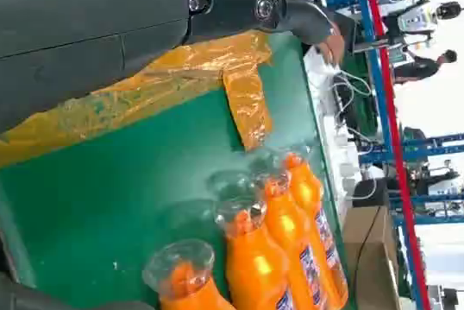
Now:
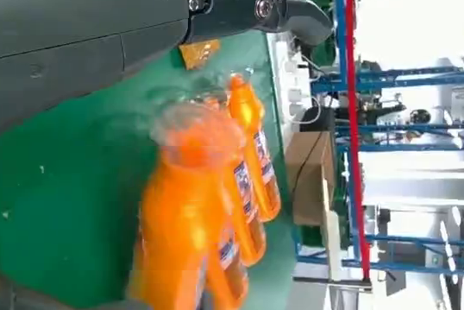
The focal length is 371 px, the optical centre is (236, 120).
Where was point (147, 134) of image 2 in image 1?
[212, 220]
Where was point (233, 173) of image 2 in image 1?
[299, 259]
